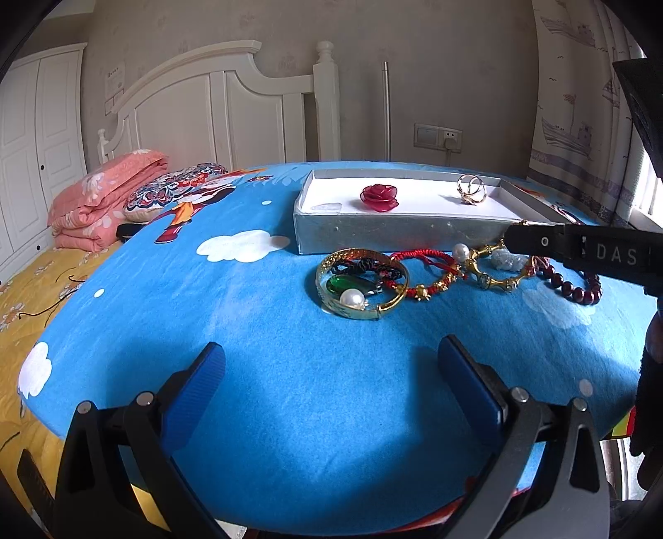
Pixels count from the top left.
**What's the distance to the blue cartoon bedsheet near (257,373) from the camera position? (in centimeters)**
11.0

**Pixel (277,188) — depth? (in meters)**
0.371

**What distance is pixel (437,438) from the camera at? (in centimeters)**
7.9

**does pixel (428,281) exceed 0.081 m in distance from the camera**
yes

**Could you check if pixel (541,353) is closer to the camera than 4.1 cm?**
no

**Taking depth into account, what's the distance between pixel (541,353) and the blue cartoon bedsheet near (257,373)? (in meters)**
0.153

